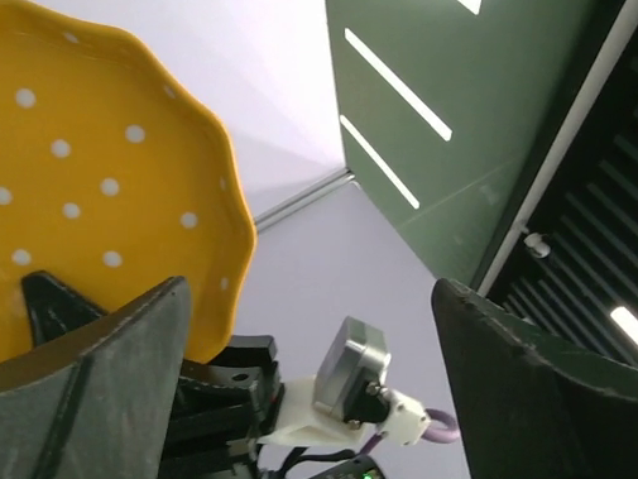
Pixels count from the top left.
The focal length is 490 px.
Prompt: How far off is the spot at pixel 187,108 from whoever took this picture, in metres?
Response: 0.208 metres

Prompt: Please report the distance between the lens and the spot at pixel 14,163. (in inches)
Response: 8.5 inches

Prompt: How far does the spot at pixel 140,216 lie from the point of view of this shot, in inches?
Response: 8.9 inches

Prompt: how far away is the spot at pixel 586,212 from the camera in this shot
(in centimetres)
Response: 209.4 centimetres

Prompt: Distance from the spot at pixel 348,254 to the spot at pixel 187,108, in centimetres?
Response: 86.8 centimetres

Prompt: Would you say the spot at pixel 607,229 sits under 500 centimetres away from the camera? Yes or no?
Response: yes

